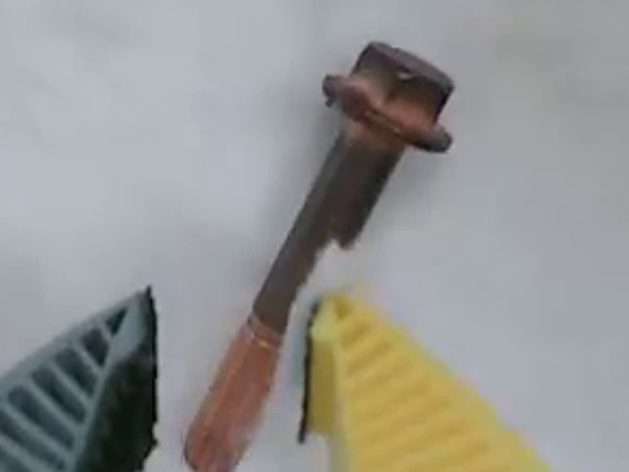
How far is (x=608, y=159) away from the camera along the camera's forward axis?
0.157 meters

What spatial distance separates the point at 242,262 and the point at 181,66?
1.36 inches

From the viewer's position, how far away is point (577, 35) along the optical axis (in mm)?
153

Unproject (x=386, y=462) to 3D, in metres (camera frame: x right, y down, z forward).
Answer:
(0.007, 0.023, 0.102)

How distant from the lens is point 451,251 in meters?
0.163

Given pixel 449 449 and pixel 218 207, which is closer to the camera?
pixel 449 449

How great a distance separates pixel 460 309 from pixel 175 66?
6.2 centimetres

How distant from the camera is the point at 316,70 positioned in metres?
0.158

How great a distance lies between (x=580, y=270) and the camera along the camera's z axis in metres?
0.161

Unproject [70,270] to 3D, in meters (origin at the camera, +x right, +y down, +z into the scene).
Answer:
(-0.043, 0.006, 0.170)

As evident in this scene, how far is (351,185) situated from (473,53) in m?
0.029

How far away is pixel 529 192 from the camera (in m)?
0.159

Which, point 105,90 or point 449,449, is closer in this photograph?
point 449,449

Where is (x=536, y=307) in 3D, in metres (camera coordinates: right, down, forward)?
(0.035, 0.011, 0.163)

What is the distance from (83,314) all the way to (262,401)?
1.37 inches

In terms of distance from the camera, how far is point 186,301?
6.67 inches

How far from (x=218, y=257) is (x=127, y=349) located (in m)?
0.048

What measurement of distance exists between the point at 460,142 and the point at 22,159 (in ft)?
0.244

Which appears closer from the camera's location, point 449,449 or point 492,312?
point 449,449

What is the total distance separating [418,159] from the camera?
0.524 feet

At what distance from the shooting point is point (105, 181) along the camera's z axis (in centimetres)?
16.6
